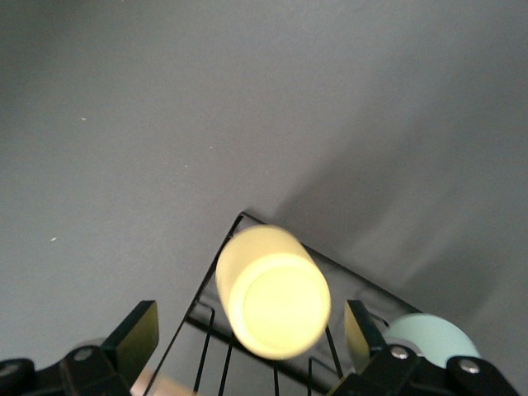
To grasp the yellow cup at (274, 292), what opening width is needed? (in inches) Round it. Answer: ~2 inches
